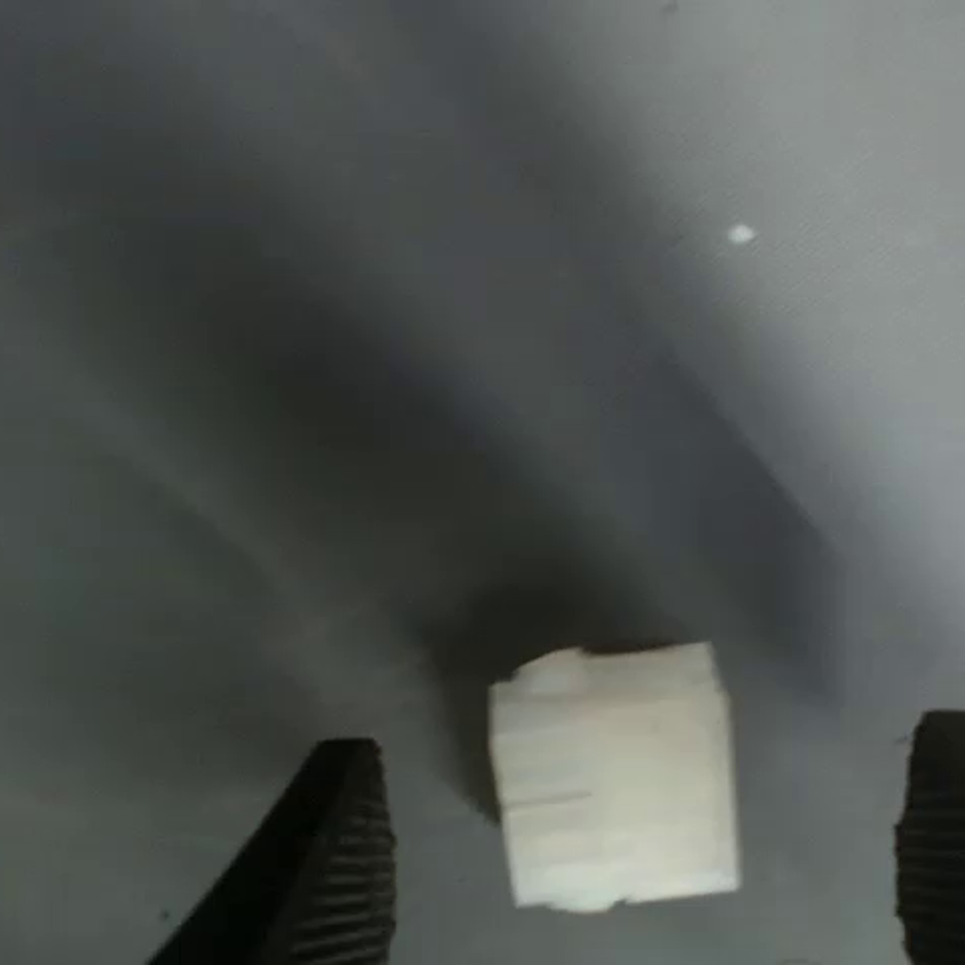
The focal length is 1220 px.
How much is the width of the white terminal at (x=608, y=744) (centimeters)? Reply in plain English.
Answer: Width-wise, the white terminal at (x=608, y=744) comes in at 2.3 centimeters.
The white terminal at (x=608, y=744) — depth (centimeters)? Reply in plain English.
Answer: The camera is separated from the white terminal at (x=608, y=744) by 12.2 centimeters.
